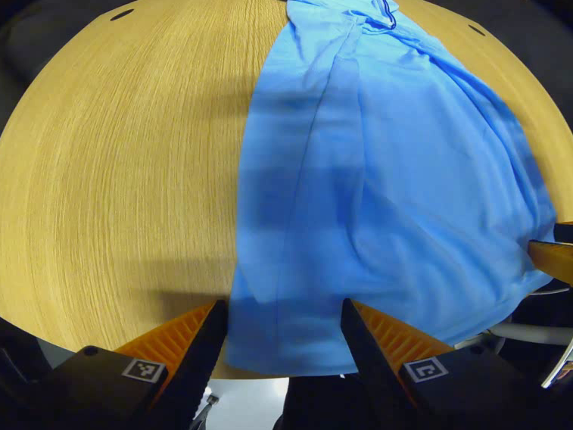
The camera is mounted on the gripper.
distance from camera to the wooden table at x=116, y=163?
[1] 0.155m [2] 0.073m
[1]
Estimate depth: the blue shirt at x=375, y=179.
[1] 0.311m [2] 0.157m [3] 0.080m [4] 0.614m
[2]
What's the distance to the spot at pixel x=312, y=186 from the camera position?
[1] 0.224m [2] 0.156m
[2]
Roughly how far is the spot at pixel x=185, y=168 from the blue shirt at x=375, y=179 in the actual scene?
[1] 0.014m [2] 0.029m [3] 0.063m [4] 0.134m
[4]
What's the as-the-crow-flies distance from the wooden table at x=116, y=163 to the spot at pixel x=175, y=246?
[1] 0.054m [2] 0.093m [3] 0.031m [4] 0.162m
[2]
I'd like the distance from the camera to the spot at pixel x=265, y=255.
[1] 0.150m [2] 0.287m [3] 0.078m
[1]
